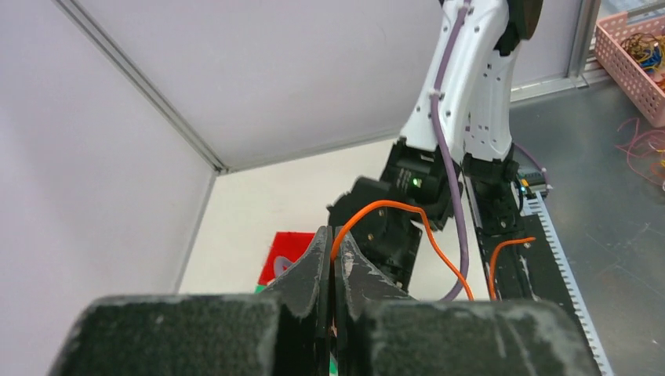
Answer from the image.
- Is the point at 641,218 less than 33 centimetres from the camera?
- Nope.
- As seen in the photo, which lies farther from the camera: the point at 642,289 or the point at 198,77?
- The point at 198,77.
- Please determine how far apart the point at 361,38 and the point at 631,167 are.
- 59.3 centimetres.
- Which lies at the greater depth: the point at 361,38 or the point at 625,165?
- The point at 361,38.
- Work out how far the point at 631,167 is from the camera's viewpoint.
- 62.5 centimetres.
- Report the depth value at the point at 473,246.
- 64.6 centimetres.
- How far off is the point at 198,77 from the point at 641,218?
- 97.5 centimetres.
